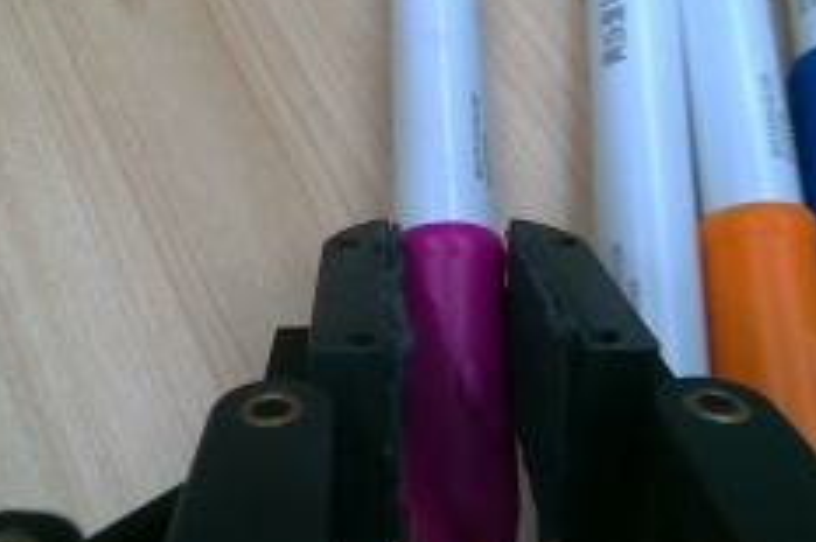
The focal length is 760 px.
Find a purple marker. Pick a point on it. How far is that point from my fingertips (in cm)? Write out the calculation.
Where the fingertips would meet: pixel (447, 275), depth ~ 11.2 cm
Purple marker: pixel (457, 452), depth ~ 8.1 cm
Forward = object depth - fingertip depth = 8.1 - 11.2 = -3.1 cm
Right of the fingertips ~ -0.1 cm
Down from the fingertips ~ 1.7 cm
Total distance = sqrt(forward**2 + right**2 + down**2) = sqrt((-3.1)**2 + (-0.1)**2 + 1.7**2) = 3.5 cm
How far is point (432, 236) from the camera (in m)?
0.092
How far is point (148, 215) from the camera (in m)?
0.123
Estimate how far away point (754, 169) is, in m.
0.112
